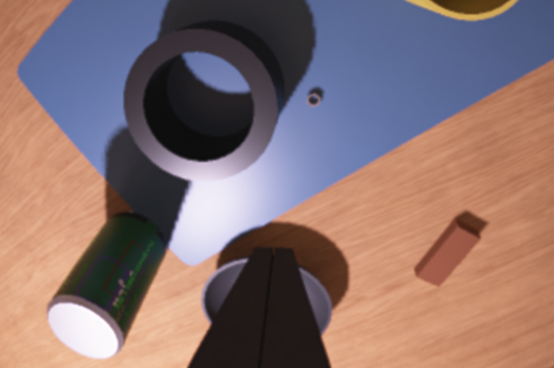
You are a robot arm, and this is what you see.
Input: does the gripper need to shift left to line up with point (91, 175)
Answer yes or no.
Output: Yes
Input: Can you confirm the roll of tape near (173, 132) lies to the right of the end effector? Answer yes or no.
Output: No
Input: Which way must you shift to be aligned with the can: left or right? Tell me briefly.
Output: Hmm, left.
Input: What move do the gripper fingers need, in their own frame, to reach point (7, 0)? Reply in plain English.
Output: Roughly 0.239 m to the left, 0.114 m up and 0.198 m forward.
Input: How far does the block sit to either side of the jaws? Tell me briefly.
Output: 0.133 m to the right or so.
